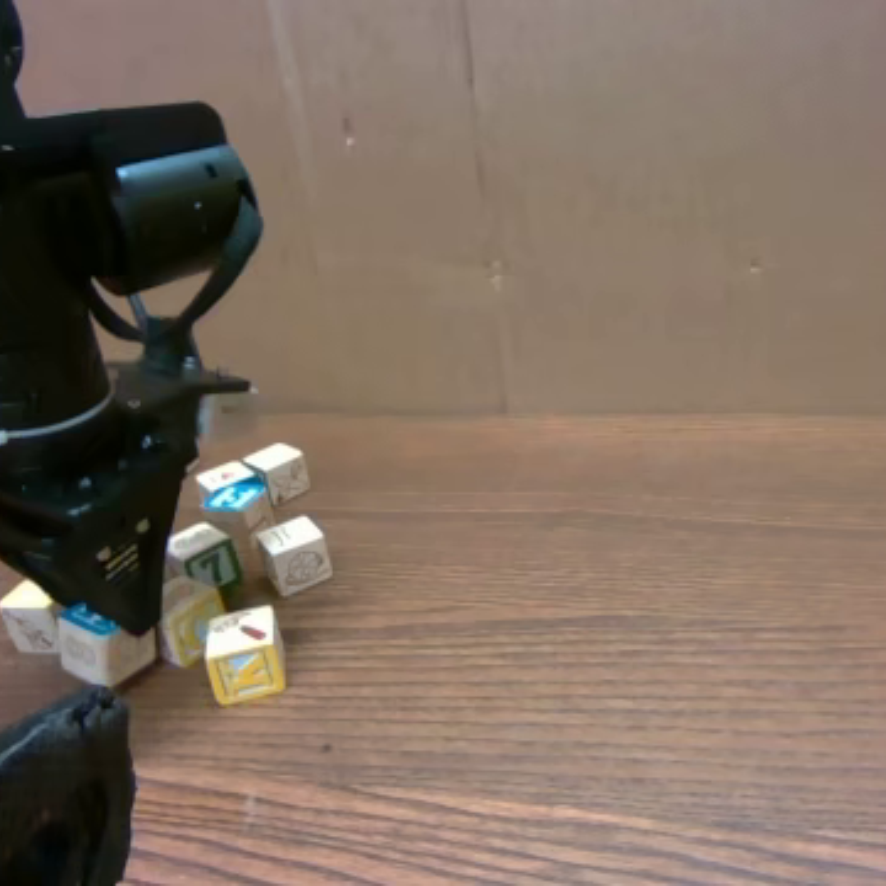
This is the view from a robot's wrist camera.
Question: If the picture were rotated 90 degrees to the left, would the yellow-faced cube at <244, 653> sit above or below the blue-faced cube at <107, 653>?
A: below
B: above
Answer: B

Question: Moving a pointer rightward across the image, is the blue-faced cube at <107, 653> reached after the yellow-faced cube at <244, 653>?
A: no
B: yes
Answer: A

